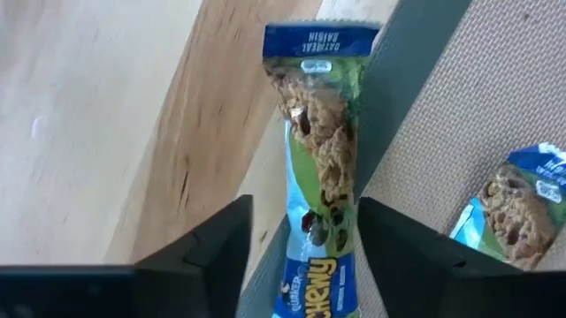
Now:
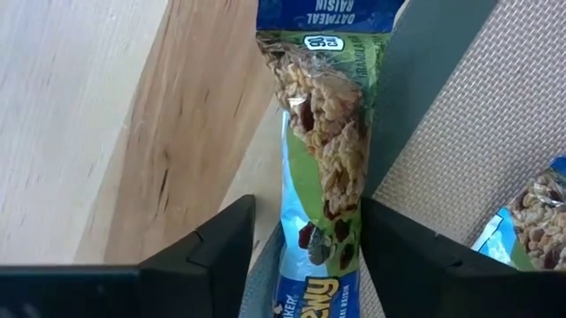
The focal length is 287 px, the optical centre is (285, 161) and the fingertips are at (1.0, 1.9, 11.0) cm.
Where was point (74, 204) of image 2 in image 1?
[109, 203]
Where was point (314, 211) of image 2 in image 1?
[313, 200]
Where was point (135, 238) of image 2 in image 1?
[160, 233]
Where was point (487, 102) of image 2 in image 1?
[454, 109]
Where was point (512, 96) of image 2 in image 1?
[474, 103]
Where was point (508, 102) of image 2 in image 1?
[472, 109]
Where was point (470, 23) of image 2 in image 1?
[433, 46]
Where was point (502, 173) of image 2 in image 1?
[472, 168]
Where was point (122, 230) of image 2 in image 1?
[149, 225]
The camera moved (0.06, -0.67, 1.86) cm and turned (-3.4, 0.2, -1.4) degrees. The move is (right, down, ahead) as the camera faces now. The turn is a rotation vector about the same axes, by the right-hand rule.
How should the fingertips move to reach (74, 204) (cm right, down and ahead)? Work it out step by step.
Match in image 1: (109, 203)
Lens distortion: small
Without the rotation = (109, 203) rotated by (3.4, -0.2, 1.4) degrees = (108, 182)
Disparity in x = 108 - 74 = 34 px
Pixels from centre = 108 - 285 = -177 px
Depth = (focal length * move right - pixels from centre * move ahead) / disparity = (287 * 0.06 - (-177) * 1.86) / 34 = (17.22 - (-329.22)) / 34 = 346.44 / 34 = 10.2 cm
Right of the camera = (x - centre x) * depth / focal length = (74 - 285) * 10.2 / 287 = -7.5 cm
Down from the camera = (y - centre y) * depth / focal length = (204 - 161) * 10.2 / 287 = 1.5 cm
From the fingertips = (right, down, depth) - fingertips = (-7.5, 1.5, 10.2) - (1.0, 1.9, 11.0) = (-8.5, -0.4, -0.8) cm
Between the fingers? no
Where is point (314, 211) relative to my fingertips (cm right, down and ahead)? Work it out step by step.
Match in image 1: (313, 200)
Lens distortion: small
Without the rotation = (313, 200) rotated by (3.4, -0.2, 1.4) degrees = (311, 183)
Disparity in y = 183 - 211 = -28 px
Pixels from centre = 183 - 161 = 22 px
Depth = (focal length * move down - pixels from centre * move ahead) / disparity = (287 * (-0.67) - 22 * 1.86) / (-28) = (-192.29 - 40.92) / (-28) = -233.21 / (-28) = 8.3 cm
Right of the camera = (x - centre x) * depth / focal length = (314 - 285) * 8.3 / 287 = 0.8 cm
Down from the camera = (y - centre y) * depth / focal length = (211 - 161) * 8.3 / 287 = 1.4 cm
From the fingertips = (right, down, depth) - fingertips = (0.8, 1.4, 8.3) - (1.0, 1.9, 11.0) = (-0.2, -0.5, -2.7) cm
Between the fingers? maybe
